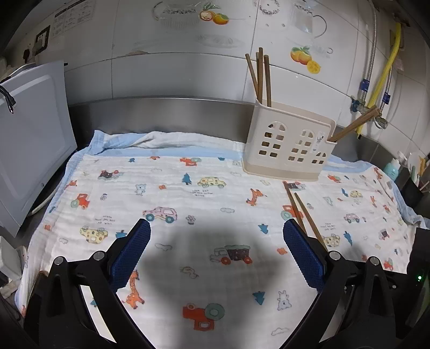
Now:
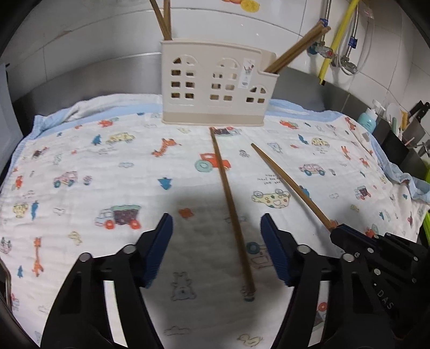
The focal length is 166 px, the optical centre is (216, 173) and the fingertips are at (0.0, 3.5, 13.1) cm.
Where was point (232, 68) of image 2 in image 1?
[309, 138]
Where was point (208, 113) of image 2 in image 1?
[281, 169]
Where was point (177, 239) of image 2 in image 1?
[278, 268]
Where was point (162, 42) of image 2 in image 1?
[261, 105]
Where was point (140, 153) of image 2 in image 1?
[236, 200]
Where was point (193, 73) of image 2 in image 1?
[282, 138]
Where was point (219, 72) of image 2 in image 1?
[300, 140]
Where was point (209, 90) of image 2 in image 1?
[289, 153]
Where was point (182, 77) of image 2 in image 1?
[272, 139]
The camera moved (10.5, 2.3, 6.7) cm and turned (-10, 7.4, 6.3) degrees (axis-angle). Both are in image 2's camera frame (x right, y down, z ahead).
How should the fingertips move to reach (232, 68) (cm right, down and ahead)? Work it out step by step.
In image 1: (309, 138)
Lens distortion: too large to triangulate
Depth by eye ≈ 20.9 cm
Right of the camera ≈ 2.4 cm
Down from the camera ≈ -15.5 cm
From the fingertips = (right, down, depth) - fingertips = (2.4, -15.5, 20.9) - (0.0, 3.5, 13.1) = (2.4, -19.0, 7.8) cm
If I closed now, would that point be between the fingertips? no
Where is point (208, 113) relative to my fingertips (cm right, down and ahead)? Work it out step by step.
In image 1: (281, 169)
Lens distortion: too large to triangulate
Depth by eye ≈ 26.6 cm
Right of the camera ≈ -1.4 cm
Down from the camera ≈ -10.0 cm
From the fingertips = (right, down, depth) - fingertips = (-1.4, -10.0, 26.6) - (0.0, 3.5, 13.1) = (-1.4, -13.5, 13.5) cm
If I closed now, would that point be between the fingertips? no
